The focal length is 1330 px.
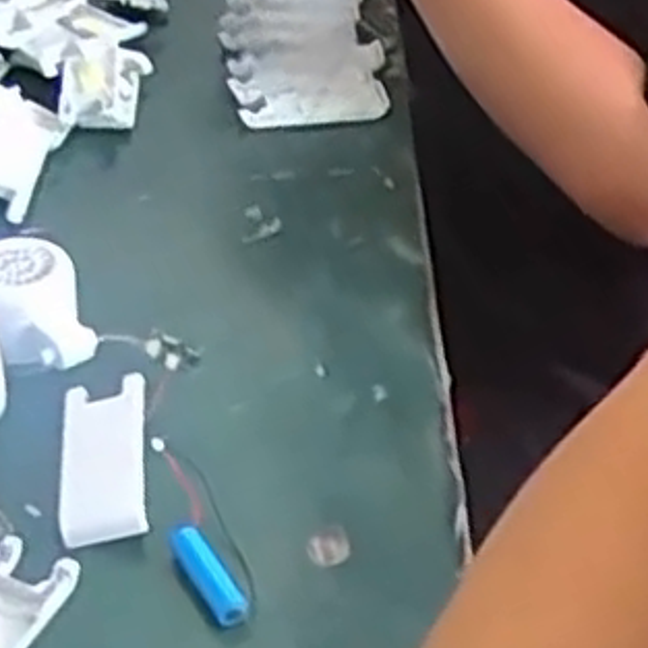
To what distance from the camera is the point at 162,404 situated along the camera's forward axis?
648 mm

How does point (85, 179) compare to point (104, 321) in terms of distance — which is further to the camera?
point (85, 179)

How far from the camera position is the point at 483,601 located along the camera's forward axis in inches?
12.95

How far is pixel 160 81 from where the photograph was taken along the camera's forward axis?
952 mm

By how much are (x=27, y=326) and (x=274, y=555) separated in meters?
0.17

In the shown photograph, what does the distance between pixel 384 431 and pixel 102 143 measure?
0.33 meters

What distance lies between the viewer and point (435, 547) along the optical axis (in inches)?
23.74

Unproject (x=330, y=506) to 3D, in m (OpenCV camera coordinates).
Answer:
(0.003, 0.084, 0.619)

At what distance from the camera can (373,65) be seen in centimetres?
99.3

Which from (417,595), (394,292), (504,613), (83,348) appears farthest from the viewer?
(394,292)

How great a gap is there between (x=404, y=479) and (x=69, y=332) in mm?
182

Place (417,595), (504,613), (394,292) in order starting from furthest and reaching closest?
1. (394,292)
2. (417,595)
3. (504,613)

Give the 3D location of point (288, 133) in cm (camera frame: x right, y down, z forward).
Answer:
(-2.4, -13.2, 91.3)

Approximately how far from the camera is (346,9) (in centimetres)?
105.7

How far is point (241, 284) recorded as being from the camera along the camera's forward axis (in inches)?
29.60

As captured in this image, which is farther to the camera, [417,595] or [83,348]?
[83,348]

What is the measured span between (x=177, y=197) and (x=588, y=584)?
1.781 feet

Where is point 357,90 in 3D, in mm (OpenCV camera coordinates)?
(24, -169, 953)

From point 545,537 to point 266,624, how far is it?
258mm

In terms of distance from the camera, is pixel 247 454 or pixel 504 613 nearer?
pixel 504 613

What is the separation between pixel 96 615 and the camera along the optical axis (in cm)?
55.7

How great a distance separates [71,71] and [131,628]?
45.8 centimetres

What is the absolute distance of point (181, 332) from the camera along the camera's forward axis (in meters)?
0.67
